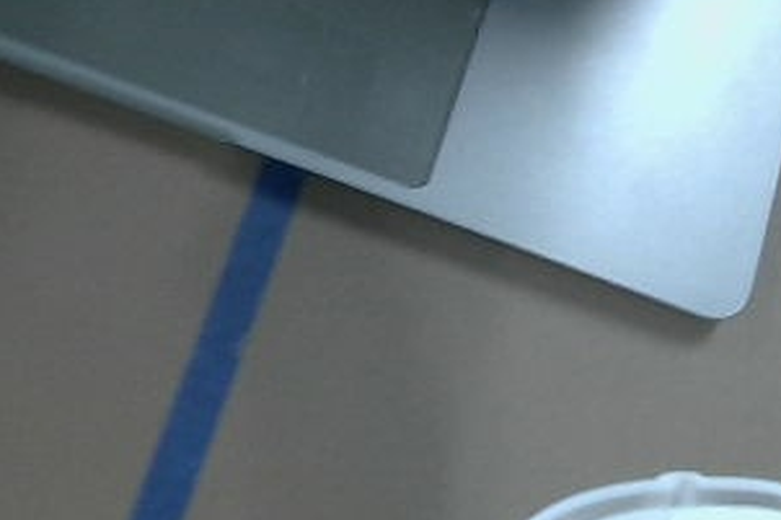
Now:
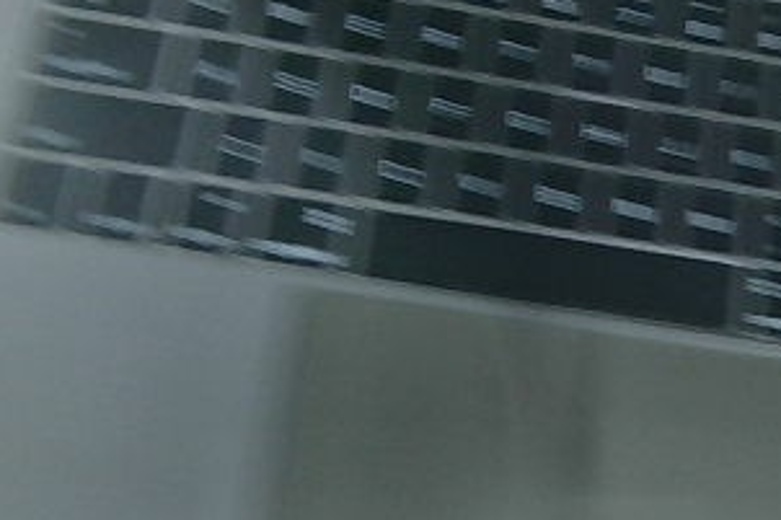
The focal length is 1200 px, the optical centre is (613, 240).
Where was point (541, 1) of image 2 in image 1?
out of view
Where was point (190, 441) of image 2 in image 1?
out of view
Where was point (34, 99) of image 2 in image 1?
out of view
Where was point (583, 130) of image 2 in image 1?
out of view
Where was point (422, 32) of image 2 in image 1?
out of view
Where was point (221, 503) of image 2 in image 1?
out of view
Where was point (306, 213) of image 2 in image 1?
out of view
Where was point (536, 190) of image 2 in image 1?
out of view
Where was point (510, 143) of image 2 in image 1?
out of view
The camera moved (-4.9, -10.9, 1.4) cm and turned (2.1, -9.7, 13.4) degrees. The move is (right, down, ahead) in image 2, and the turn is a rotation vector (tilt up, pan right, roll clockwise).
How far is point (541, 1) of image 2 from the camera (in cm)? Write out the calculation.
Match in image 1: out of view, so can't triangulate
Estimated depth ≈ 30.8 cm
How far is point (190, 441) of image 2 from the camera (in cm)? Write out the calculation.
Match in image 1: out of view, so can't triangulate
Estimated depth ≈ 26.6 cm
